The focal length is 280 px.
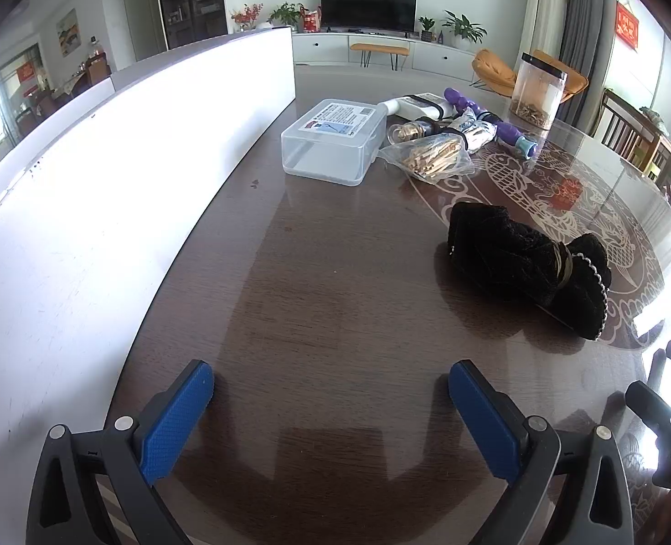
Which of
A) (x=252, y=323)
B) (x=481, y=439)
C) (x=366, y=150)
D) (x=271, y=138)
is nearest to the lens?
(x=481, y=439)

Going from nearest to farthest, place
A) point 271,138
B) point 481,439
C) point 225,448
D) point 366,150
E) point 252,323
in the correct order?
point 481,439 → point 225,448 → point 252,323 → point 366,150 → point 271,138

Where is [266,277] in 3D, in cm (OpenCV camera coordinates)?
(-3.6, 0.2, 14.5)

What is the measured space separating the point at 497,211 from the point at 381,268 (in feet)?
0.234

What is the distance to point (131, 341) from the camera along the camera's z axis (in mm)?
117

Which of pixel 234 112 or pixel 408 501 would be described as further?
pixel 234 112

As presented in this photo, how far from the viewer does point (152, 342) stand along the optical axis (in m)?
0.120

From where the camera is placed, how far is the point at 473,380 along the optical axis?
89 mm

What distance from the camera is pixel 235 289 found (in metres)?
0.140

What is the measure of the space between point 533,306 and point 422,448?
0.343ft

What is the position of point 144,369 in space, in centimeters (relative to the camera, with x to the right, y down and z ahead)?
(-9.7, 4.8, 11.1)

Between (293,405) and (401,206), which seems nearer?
(293,405)

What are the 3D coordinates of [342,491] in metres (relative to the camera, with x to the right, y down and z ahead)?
(0.003, 0.086, 0.085)

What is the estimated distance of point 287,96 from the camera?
11.06 inches

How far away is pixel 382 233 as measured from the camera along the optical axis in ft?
0.537

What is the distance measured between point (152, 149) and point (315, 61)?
288.1 centimetres

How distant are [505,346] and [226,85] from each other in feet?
0.785

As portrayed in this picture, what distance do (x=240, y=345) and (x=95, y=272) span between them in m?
0.077

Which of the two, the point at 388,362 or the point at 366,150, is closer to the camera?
the point at 388,362

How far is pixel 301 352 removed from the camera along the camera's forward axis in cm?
12.1

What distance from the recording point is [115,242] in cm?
10.0

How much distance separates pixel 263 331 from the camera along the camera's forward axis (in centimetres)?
12.7
